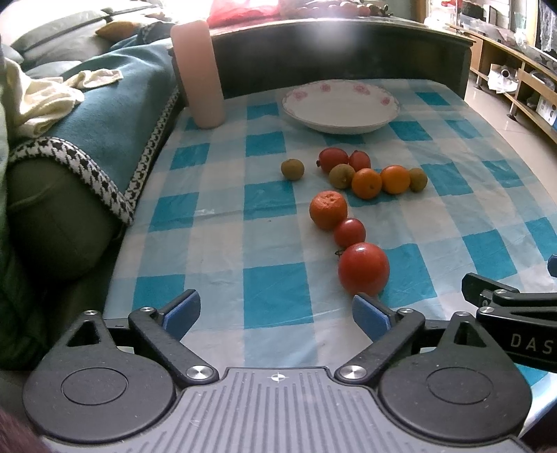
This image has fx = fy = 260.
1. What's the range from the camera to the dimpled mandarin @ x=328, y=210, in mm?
~229 mm
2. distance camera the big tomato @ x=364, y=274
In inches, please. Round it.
~7 in
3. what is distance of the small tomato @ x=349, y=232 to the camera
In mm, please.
~216 mm
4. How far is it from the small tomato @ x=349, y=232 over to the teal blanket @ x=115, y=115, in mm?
~307 mm
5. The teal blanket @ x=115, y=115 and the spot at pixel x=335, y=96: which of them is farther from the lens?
the spot at pixel x=335, y=96
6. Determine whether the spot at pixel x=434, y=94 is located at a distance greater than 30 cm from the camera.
yes
